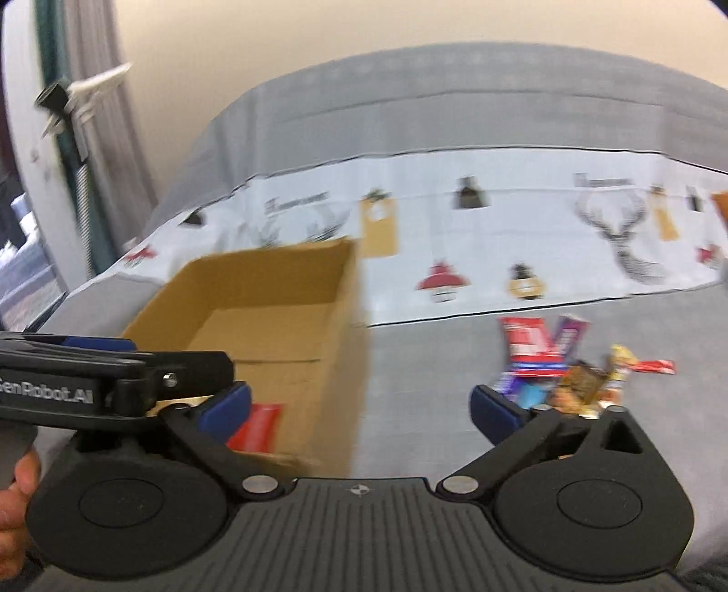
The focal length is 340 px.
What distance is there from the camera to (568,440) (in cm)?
7.6

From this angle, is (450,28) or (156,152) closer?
(450,28)

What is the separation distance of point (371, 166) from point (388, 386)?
403mm

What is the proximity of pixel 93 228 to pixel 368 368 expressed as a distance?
2.840ft

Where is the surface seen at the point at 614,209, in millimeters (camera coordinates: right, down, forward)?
(487, -186, 506)

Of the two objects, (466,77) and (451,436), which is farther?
(466,77)

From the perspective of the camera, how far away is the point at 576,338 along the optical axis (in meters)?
0.400

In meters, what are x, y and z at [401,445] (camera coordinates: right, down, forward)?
(0.040, 0.147, 0.337)

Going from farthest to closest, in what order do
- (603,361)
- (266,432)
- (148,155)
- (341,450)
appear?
(148,155)
(603,361)
(266,432)
(341,450)

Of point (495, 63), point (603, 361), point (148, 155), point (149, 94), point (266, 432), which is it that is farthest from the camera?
point (148, 155)

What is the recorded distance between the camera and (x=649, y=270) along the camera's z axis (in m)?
0.463

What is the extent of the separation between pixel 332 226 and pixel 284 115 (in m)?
0.292

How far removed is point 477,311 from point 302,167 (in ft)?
1.397

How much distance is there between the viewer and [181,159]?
35.40 inches

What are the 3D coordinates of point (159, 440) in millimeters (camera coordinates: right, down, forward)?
(-56, 37, 76)

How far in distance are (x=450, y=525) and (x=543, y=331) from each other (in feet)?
1.439

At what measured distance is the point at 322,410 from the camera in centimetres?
24.7

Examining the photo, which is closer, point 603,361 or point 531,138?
point 603,361

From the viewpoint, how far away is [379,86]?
0.589m

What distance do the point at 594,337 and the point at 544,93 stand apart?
19.53 inches

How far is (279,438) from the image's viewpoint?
330 mm

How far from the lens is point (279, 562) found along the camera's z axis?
0.124ft

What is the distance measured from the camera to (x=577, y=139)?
52.1 centimetres
